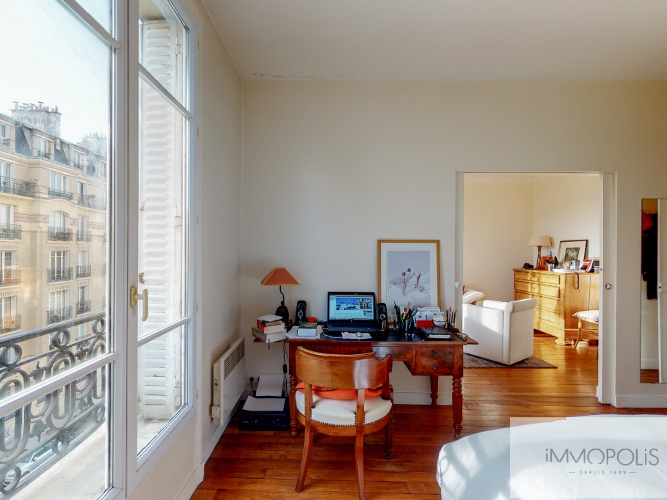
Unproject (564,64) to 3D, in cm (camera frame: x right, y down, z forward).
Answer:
(180, -144, 293)

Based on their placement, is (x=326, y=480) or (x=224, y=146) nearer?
(x=326, y=480)

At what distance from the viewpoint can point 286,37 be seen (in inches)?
99.4

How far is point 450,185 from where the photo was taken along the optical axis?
3.18 m

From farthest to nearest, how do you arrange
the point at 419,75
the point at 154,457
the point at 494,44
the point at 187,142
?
the point at 419,75
the point at 494,44
the point at 187,142
the point at 154,457

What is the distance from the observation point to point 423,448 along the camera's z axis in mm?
2491

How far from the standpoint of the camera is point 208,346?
7.66ft

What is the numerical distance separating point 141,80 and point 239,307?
1.99 metres

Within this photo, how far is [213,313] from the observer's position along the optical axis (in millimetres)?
2408

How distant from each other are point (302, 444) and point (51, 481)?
1.72 metres

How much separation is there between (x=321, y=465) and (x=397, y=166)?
2.33 meters

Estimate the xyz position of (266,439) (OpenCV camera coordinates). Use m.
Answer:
(-0.47, 1.32, 2.57)

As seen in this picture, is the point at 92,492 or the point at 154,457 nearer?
the point at 92,492

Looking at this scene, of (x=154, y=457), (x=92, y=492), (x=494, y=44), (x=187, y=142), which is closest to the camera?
(x=92, y=492)

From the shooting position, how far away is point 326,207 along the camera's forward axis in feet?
10.5

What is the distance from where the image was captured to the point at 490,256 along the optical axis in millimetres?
6688

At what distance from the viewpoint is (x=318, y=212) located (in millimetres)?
3191

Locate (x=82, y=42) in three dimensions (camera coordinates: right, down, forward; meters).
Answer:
(-0.83, -0.68, 1.20)

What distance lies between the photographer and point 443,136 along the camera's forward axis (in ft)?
10.5

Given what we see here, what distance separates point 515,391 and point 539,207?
14.0 feet

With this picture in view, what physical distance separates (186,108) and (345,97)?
156 centimetres

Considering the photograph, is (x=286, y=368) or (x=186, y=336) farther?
(x=286, y=368)

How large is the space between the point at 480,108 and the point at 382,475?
9.47 ft
